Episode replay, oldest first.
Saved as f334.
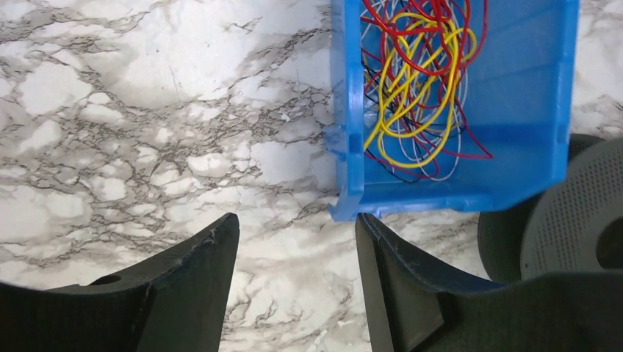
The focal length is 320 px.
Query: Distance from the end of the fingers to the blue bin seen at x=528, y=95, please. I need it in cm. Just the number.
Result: 19.6
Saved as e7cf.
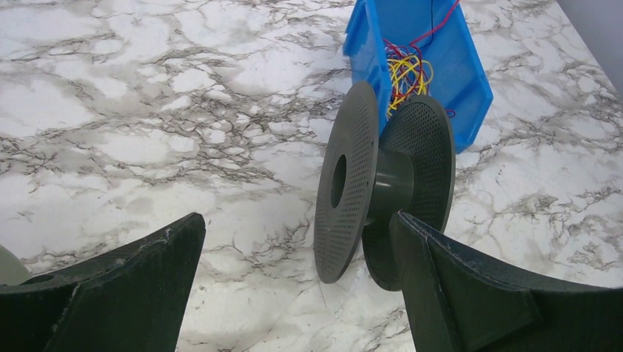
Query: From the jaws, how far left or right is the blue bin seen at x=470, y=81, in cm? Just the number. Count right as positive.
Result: 22.2
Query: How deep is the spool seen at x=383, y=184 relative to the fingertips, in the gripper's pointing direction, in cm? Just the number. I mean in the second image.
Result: 10.1
